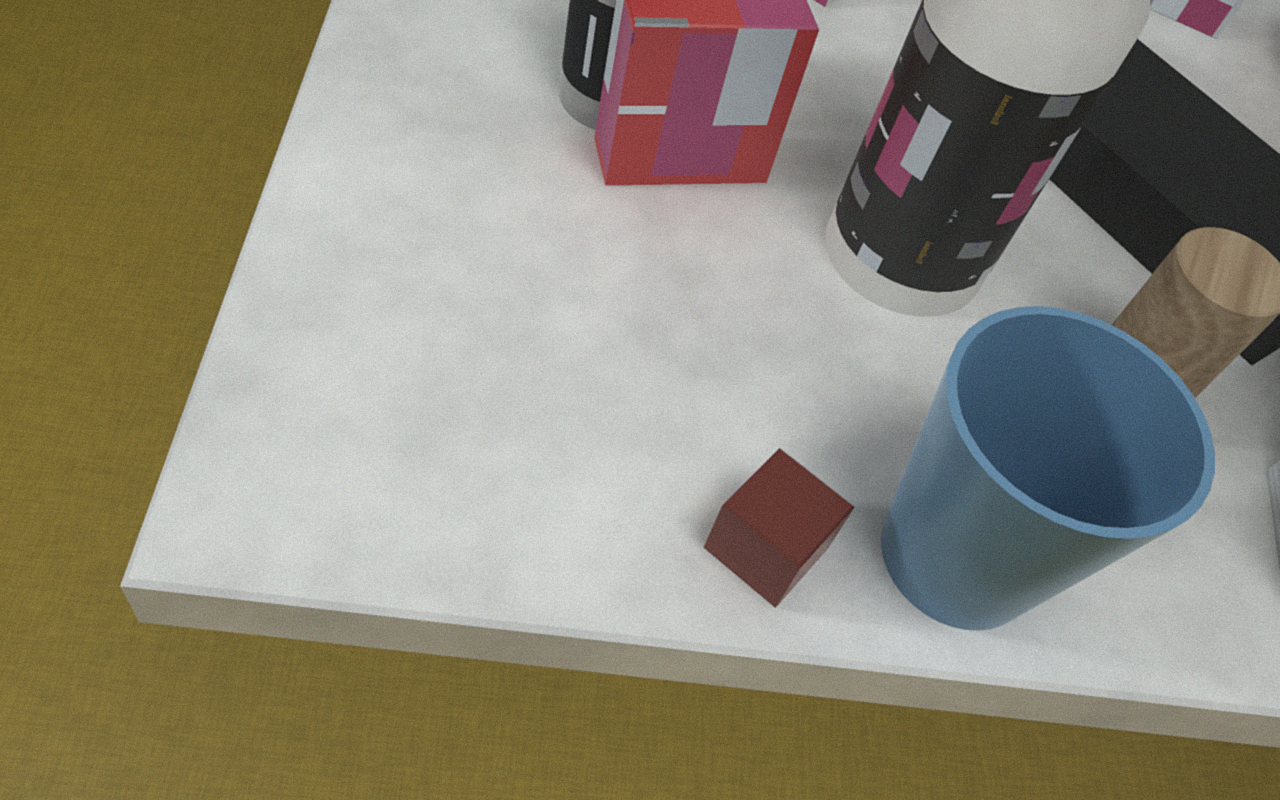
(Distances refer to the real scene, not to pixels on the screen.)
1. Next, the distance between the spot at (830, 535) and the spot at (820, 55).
About 275 mm apart.
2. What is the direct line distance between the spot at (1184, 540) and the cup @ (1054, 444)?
They're about 79 mm apart.
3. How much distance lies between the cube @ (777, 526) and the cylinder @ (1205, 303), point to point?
approx 161 mm
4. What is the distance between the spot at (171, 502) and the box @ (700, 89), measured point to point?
I get 235 mm.
